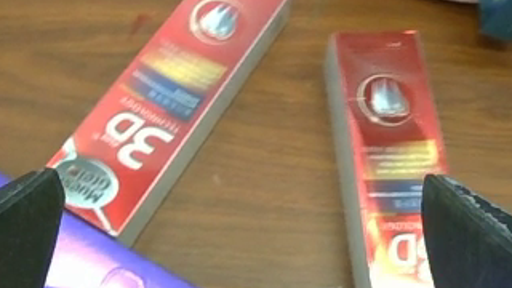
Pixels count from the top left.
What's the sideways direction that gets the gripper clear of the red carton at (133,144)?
right
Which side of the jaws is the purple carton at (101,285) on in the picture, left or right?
left
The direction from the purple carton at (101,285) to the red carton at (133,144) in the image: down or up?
up
